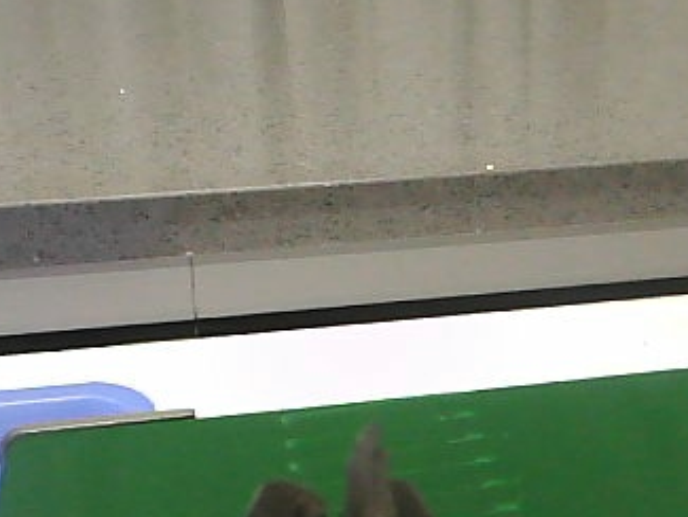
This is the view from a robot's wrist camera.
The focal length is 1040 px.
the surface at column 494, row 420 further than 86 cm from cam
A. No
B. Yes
A.
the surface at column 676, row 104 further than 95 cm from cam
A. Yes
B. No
B.
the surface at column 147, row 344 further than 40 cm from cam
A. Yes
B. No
A.
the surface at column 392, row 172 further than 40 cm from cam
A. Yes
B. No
A.
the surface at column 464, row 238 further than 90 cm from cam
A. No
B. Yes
A.
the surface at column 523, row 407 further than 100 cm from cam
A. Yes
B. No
B.
